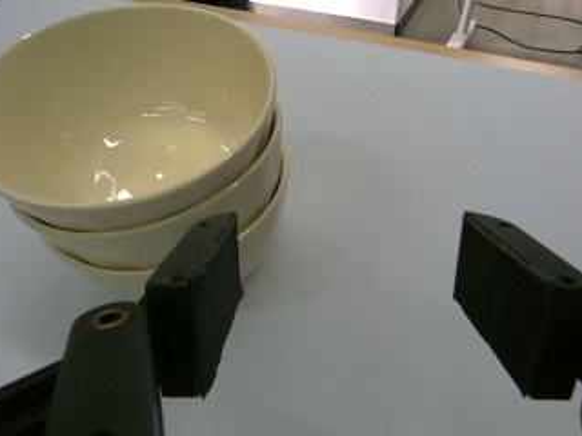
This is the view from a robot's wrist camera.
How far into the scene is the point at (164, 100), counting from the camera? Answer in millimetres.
Roughly 219 millimetres from the viewpoint.
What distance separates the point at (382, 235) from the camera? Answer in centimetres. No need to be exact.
The camera is 25 centimetres from the point at (382, 235).
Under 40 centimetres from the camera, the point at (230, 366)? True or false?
True
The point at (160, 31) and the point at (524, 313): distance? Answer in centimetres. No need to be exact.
Around 20 centimetres, point to point.
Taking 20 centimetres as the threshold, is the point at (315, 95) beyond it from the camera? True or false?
True
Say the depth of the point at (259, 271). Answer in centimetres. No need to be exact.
24 centimetres, roughly.
